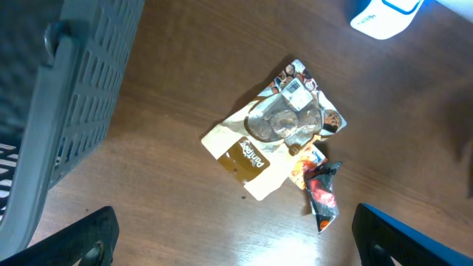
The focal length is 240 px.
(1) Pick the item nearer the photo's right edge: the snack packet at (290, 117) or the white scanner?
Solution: the white scanner
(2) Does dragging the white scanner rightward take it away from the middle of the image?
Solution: yes
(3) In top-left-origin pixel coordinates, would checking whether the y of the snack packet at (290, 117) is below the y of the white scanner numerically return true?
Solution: no
